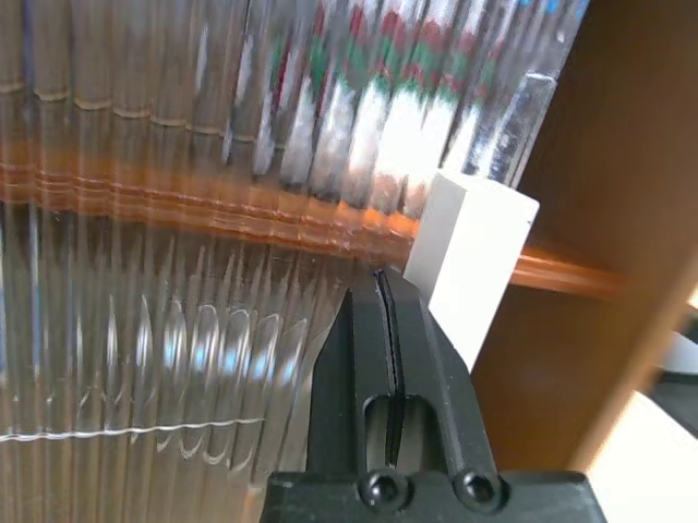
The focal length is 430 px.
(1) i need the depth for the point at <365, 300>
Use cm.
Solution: It's roughly 8.9 cm from the lens.
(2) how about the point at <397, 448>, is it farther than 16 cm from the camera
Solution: No
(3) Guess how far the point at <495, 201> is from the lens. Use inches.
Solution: The depth is 3.6 in.
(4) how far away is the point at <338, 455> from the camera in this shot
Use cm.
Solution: Close to 6.2 cm.
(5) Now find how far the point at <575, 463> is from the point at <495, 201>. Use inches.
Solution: Estimated: 5.0 in.
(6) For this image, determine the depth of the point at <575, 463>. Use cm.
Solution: Roughly 16.1 cm.
